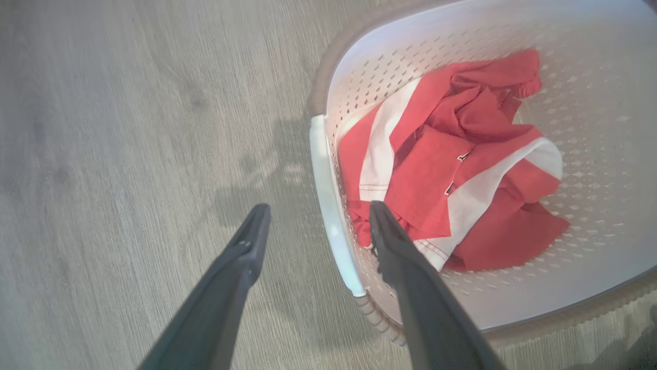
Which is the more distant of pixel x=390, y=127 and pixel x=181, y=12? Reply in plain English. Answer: I think pixel x=181, y=12.
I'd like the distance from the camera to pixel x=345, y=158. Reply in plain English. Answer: I'd say 27.4 cm.
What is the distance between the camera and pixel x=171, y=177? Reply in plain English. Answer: Roughly 31.2 cm.
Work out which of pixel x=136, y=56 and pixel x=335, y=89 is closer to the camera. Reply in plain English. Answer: That's pixel x=335, y=89.
